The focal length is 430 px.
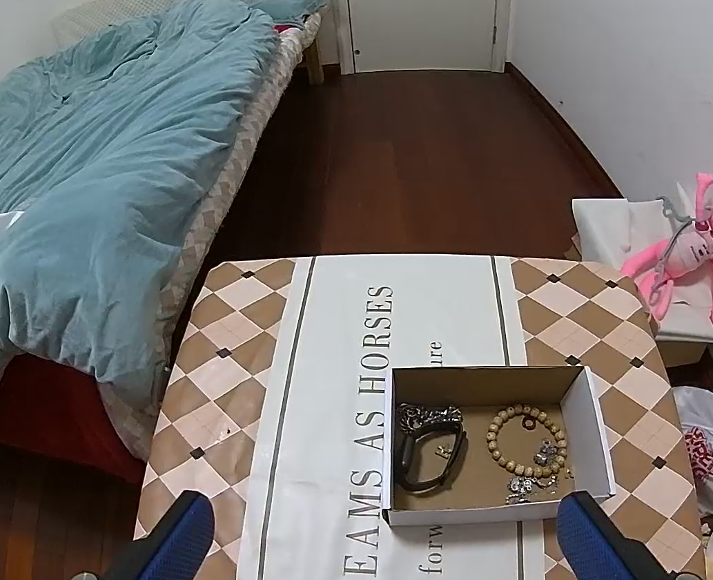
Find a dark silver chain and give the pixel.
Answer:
(428, 415)

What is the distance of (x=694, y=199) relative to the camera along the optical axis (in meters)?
0.82

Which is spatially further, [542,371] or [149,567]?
[542,371]

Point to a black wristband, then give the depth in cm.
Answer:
(428, 458), 35.7 cm

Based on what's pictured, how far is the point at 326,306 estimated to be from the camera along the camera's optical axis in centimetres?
49.0

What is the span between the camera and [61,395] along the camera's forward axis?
47.8 centimetres

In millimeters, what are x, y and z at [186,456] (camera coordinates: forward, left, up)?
(379, 175, -160)

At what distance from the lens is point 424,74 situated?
221.3 centimetres

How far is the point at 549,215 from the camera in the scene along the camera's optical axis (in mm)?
1288

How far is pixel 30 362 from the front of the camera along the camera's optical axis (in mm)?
440

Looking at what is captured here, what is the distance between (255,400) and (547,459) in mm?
294

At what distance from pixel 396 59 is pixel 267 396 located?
2321 mm

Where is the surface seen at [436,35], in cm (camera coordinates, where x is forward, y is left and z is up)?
(206.4, -41.3, 146.7)

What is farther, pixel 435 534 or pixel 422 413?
pixel 422 413

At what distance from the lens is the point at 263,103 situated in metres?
1.02

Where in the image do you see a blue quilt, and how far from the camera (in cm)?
[56, 213], 43.1 cm

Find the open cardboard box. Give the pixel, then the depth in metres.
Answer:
(591, 427), 0.302 metres

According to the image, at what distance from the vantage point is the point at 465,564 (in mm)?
289

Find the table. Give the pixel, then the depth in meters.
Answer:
(242, 386), 0.429 meters

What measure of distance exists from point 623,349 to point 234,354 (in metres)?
0.45

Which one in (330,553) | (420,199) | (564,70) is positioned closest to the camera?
(330,553)

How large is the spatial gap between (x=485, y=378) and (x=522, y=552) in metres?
0.16
